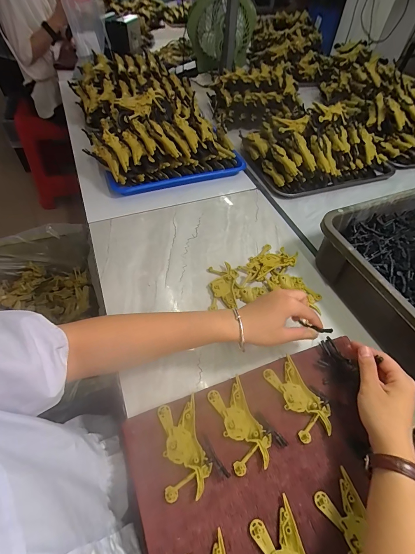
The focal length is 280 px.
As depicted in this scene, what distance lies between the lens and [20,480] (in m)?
0.199

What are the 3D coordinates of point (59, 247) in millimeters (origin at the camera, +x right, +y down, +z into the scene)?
(-377, -75, 711)

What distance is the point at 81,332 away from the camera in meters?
0.320

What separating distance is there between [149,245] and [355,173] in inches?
20.68

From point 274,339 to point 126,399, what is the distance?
0.210 meters

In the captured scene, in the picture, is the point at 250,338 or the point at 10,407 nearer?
the point at 10,407

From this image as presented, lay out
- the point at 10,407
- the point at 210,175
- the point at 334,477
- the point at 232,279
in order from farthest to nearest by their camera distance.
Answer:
the point at 210,175, the point at 232,279, the point at 334,477, the point at 10,407

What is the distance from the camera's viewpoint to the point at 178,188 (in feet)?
2.158

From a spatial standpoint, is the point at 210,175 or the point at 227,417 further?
the point at 210,175

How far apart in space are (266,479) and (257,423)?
57 millimetres

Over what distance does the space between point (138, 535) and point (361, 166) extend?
2.622 feet

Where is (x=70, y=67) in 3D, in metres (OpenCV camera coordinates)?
(-0.516, -0.785, 1.050)

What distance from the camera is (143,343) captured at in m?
0.340

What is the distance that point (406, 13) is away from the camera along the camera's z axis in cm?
188.3

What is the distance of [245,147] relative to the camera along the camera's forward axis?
0.719 metres

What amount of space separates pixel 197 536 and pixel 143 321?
0.229 metres

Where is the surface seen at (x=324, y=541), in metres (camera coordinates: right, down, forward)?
(0.120, 0.273, 0.288)

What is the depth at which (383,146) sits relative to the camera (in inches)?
28.64

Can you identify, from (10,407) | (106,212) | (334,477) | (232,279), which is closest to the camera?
(10,407)

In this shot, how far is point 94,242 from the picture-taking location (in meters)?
0.550

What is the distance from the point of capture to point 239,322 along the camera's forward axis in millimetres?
350

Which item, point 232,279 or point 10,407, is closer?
point 10,407

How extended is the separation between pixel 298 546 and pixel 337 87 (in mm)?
1092
